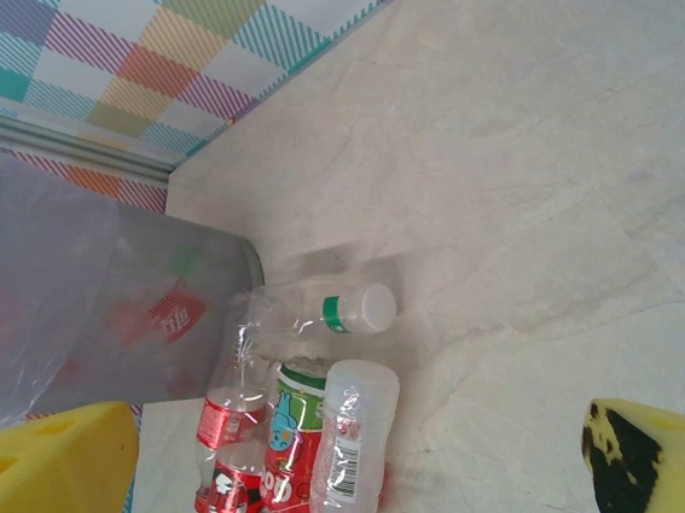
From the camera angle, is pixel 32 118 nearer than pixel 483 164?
No

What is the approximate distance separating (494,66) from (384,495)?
1.142 ft

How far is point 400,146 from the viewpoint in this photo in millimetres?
431

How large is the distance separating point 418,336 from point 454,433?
0.253ft

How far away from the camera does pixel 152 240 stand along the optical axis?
1.588 feet

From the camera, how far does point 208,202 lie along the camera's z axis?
2.453 ft

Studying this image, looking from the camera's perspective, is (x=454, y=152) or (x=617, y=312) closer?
(x=617, y=312)

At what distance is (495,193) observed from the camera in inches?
13.60

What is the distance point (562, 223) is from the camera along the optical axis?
303 millimetres

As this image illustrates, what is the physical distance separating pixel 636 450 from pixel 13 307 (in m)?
0.419

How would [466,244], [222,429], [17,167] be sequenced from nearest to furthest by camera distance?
[466,244], [17,167], [222,429]

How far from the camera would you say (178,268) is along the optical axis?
1.618 feet

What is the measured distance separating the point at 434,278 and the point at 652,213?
0.158m

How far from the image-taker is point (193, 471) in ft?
2.073

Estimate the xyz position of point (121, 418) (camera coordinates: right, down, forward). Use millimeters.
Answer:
(-42, 31, 90)

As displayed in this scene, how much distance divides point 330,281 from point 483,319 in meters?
0.156

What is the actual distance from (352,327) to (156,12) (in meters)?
0.441

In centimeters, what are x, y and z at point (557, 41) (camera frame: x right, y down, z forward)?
(15.1, -15.1, 32.6)

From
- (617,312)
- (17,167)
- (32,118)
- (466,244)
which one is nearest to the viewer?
(617,312)

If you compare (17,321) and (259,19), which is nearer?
(17,321)

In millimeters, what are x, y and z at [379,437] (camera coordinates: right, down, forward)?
(27, 130, 342)

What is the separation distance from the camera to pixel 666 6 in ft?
0.900

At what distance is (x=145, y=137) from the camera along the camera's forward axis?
32.90 inches
